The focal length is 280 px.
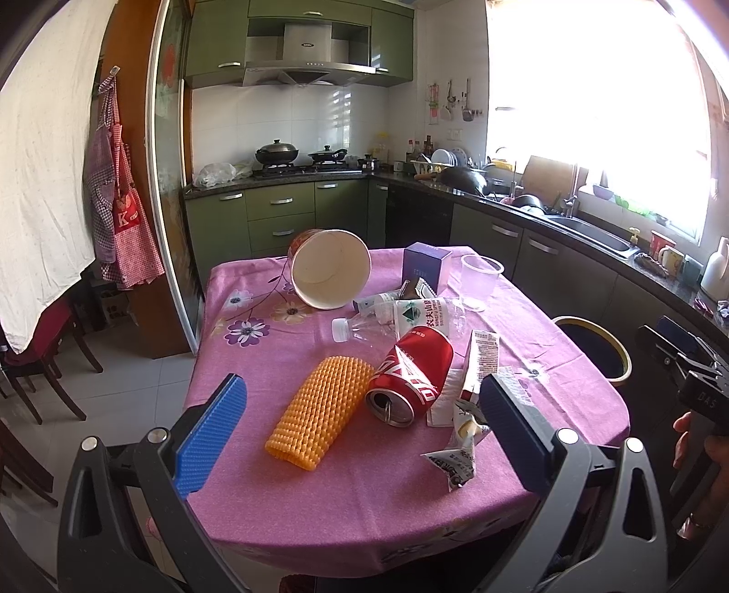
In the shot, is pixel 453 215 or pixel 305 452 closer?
pixel 305 452

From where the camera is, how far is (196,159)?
169.0cm

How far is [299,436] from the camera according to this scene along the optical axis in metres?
0.225

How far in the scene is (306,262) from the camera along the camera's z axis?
440 mm

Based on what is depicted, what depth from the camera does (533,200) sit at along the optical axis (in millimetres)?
1064

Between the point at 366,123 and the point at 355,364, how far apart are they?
8.052 feet

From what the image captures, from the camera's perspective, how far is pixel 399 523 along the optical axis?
0.583ft

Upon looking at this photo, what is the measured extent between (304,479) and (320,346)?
0.195 m

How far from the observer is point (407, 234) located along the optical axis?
5.242 feet

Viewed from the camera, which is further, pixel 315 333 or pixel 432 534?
pixel 315 333

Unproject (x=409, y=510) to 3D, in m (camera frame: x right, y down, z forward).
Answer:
(0.041, 0.183, 0.189)

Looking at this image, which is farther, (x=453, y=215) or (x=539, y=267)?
(x=453, y=215)

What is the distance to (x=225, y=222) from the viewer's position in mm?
1603

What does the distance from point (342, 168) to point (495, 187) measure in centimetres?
111.2

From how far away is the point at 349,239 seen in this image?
1.434 feet

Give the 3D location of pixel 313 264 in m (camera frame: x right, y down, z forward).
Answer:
(-0.079, -0.055, 0.450)

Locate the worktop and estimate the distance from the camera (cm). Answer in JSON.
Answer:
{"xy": [255, 365], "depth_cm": 34.3}

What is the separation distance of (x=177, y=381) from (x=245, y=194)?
1.179 metres
